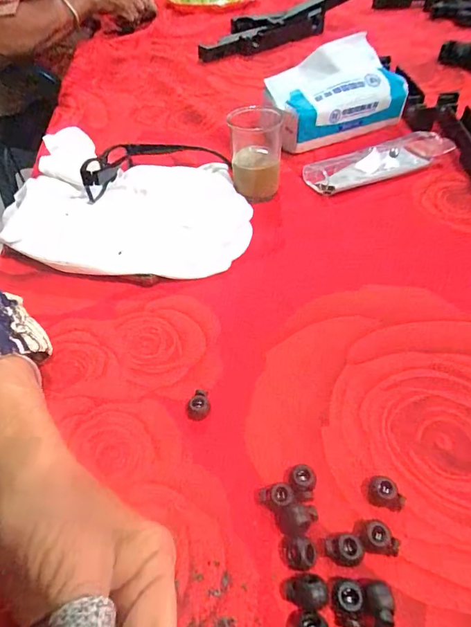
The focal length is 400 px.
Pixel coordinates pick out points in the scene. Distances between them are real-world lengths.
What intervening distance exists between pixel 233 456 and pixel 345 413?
7.8 cm

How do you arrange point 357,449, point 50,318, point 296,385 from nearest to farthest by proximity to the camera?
point 357,449 → point 296,385 → point 50,318

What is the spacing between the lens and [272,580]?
20.4 centimetres

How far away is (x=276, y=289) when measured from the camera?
0.332 meters

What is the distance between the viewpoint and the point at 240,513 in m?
0.225

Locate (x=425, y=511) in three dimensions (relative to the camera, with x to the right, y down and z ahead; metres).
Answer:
(0.105, 0.109, 0.219)

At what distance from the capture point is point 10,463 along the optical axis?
19.4 cm

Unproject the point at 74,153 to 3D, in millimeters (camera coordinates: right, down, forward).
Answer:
(-169, -168, 418)

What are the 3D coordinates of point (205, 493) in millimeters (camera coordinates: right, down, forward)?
(-18, 105, 233)

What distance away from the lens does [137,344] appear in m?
0.307

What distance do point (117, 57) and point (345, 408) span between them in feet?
2.626

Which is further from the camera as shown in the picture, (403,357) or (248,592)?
(403,357)

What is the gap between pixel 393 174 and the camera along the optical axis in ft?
1.384

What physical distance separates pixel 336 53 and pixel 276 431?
43.5 centimetres

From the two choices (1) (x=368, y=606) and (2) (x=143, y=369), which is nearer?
(1) (x=368, y=606)

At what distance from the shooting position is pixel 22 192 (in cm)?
39.3

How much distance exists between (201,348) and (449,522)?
187mm

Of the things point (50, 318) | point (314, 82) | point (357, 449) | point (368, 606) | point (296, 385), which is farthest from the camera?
point (314, 82)

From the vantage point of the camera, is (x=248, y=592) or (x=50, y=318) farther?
(x=50, y=318)

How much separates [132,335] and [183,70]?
565 millimetres

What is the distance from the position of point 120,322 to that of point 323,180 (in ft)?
0.849

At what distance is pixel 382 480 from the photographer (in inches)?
8.72

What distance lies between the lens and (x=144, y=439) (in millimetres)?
257
